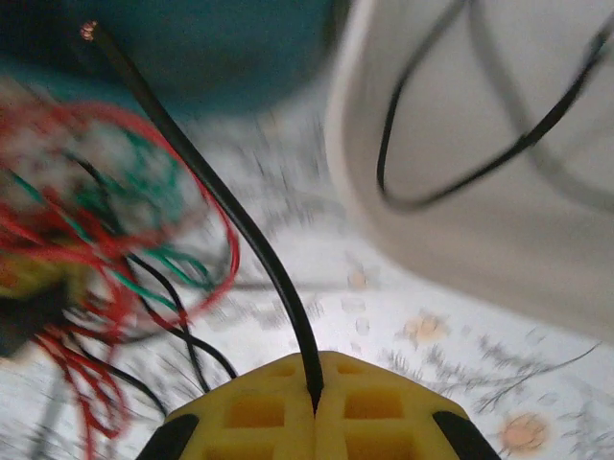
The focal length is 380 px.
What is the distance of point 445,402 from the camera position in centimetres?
6.6

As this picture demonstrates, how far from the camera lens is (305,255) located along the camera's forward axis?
0.617ft

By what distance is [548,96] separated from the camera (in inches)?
6.43

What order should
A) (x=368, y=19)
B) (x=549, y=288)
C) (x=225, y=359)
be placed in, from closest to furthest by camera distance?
(x=368, y=19)
(x=549, y=288)
(x=225, y=359)

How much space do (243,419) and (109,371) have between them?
0.587 feet

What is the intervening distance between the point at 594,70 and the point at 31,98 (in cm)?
28.5

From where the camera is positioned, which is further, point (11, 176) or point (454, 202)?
point (11, 176)

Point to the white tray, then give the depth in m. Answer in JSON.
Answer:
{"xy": [460, 231], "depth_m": 0.174}

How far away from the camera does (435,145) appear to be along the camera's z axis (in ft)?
0.569

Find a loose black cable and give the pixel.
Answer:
(550, 122)

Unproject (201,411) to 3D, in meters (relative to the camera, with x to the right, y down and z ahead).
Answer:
(-0.019, 0.032, 0.065)

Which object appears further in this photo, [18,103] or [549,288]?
[18,103]

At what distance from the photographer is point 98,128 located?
0.670 feet

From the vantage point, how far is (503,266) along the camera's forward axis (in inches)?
6.76

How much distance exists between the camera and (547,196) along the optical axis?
0.546 feet

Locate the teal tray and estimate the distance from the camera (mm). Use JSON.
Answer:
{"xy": [193, 49], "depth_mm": 189}

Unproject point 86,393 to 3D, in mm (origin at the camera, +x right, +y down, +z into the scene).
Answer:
(-131, 96, 217)

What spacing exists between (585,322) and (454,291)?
0.058 metres

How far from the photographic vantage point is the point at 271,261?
7.6 centimetres

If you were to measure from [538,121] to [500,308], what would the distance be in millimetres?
86
